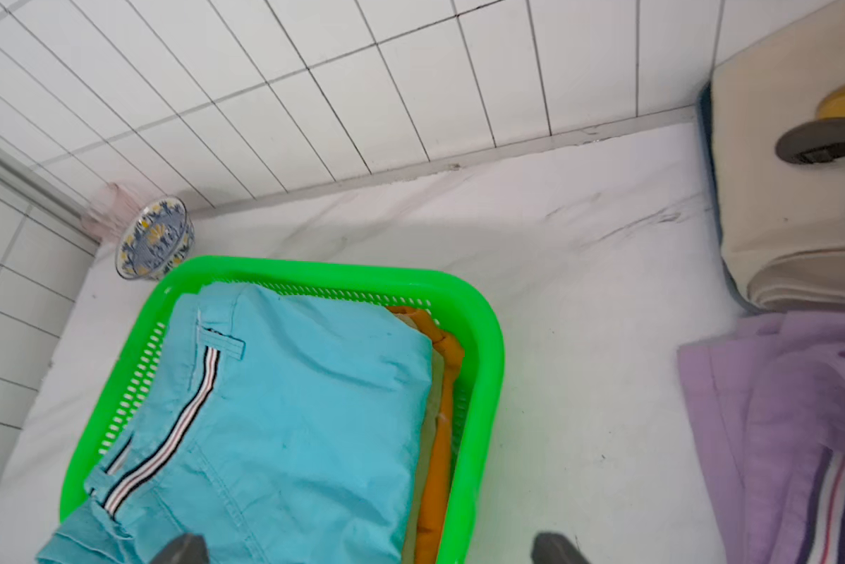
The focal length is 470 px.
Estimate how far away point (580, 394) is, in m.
0.36
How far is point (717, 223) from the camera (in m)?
0.37
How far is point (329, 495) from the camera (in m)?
0.32
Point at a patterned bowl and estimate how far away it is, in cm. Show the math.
Pixel: (154, 246)
Opposite edges: (129, 278), (184, 207)
Apparent span = √((184 - 129)² + (278 - 207)²) = 90 px
Actual span ≈ 12.1 cm
Depth = focal length · actual span / apparent span = 470 · 12.1 / 90 = 63.2 cm
